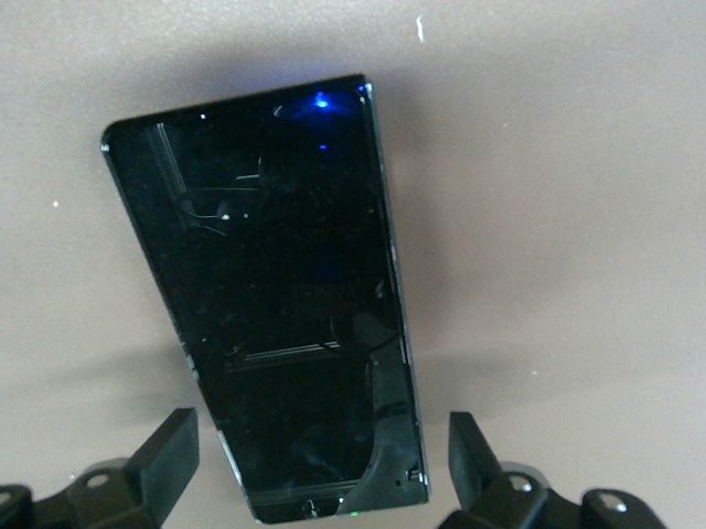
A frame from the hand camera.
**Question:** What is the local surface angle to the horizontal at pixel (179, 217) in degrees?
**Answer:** 2

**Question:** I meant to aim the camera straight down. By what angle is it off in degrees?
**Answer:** 26

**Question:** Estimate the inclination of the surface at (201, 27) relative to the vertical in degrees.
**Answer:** 90

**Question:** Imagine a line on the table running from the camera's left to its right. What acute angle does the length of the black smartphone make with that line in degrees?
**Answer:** 80

